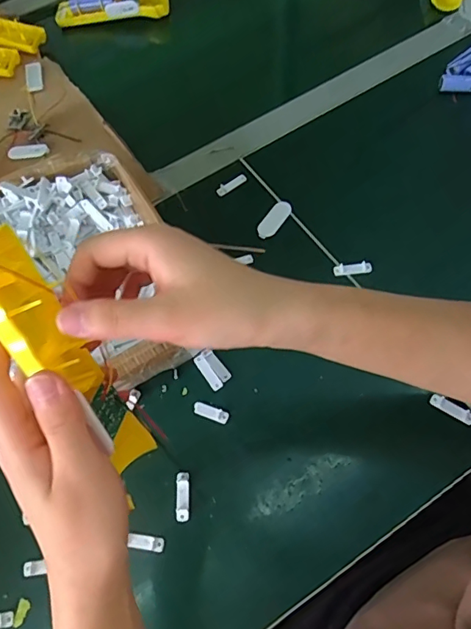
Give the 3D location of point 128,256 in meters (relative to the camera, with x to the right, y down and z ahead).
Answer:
(-0.055, -0.030, 0.251)

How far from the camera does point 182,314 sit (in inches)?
9.38

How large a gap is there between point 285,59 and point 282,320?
3.254 ft

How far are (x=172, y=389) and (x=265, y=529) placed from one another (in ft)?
0.471

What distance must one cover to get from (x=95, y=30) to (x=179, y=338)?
2.273 ft

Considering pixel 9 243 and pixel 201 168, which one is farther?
pixel 201 168

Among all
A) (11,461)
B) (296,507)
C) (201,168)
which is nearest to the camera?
(11,461)

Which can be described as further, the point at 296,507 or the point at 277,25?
the point at 277,25

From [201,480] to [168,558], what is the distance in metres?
0.063

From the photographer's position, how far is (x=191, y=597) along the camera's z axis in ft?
1.224

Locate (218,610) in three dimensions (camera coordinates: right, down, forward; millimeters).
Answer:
(-13, 225, 371)

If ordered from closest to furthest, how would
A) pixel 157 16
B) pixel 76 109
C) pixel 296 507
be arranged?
pixel 296 507 < pixel 76 109 < pixel 157 16

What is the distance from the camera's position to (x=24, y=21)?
71.4 centimetres

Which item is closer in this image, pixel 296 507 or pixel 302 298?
pixel 302 298

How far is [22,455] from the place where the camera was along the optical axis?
9.29 inches

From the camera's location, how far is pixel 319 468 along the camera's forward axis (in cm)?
40.6

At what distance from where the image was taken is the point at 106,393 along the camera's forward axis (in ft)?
0.909

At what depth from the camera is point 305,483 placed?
0.402m

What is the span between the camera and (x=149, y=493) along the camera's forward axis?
401mm

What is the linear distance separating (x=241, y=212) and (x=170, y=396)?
0.215 meters

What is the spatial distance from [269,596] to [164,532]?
95mm

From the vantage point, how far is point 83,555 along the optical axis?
0.776 ft

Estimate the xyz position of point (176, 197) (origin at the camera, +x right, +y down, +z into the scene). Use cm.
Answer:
(-6.7, -13.1, 54.9)
